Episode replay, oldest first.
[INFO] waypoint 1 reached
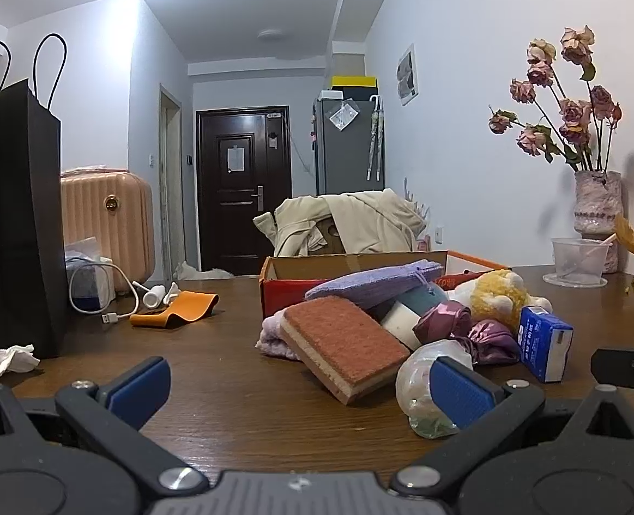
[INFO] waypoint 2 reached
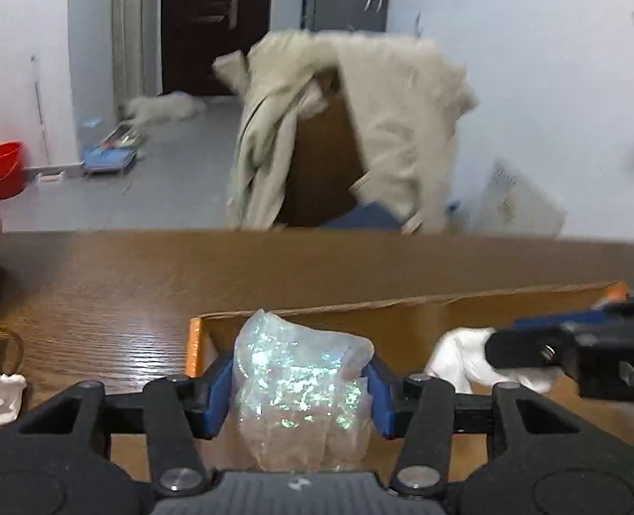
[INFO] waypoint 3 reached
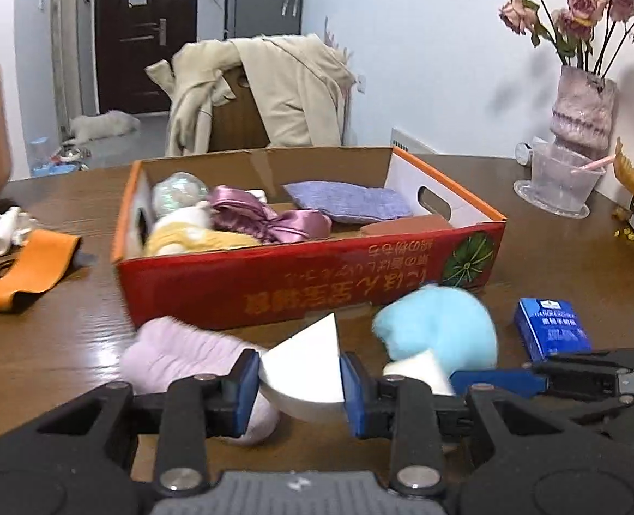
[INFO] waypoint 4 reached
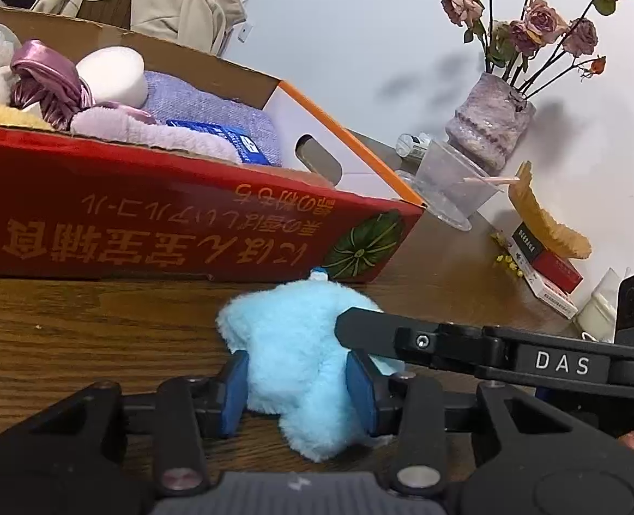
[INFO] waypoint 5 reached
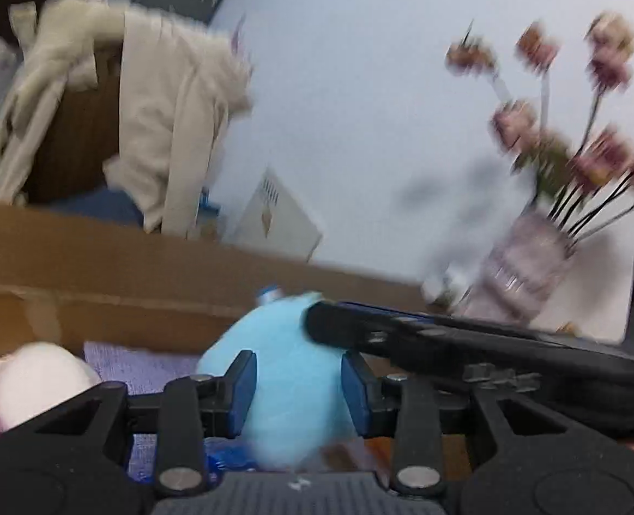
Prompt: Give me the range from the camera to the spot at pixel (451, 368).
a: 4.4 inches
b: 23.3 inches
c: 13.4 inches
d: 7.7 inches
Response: a

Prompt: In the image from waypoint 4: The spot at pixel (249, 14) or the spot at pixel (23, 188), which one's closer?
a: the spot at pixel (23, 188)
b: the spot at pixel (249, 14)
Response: a

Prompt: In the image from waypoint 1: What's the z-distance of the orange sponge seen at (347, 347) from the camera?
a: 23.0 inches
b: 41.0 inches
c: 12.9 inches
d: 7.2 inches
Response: c

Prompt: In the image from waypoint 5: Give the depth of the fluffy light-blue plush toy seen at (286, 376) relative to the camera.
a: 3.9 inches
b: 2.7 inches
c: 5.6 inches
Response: c

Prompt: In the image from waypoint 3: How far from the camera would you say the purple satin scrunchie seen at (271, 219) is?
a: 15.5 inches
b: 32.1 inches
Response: a

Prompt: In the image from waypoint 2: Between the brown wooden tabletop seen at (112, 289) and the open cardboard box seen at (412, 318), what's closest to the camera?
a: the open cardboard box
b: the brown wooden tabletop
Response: a

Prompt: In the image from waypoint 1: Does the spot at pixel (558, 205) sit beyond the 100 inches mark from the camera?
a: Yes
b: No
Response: b

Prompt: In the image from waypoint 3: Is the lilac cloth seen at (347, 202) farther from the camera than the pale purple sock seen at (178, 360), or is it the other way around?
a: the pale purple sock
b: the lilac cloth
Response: b

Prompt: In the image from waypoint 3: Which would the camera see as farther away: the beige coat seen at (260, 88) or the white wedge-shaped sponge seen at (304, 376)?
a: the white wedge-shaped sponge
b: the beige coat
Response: b

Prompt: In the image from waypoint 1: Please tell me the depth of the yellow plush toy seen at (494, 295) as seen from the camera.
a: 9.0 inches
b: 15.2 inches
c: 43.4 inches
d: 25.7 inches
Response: b

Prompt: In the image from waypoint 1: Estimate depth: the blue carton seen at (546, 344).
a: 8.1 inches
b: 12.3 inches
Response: b

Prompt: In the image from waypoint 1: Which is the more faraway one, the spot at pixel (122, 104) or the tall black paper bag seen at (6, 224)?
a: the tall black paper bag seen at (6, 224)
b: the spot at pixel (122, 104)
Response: b

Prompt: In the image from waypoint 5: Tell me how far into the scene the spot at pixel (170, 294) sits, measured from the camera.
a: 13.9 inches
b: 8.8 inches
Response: a

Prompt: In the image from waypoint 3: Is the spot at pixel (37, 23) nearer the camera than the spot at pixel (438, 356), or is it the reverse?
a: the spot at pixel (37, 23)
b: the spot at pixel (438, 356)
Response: b

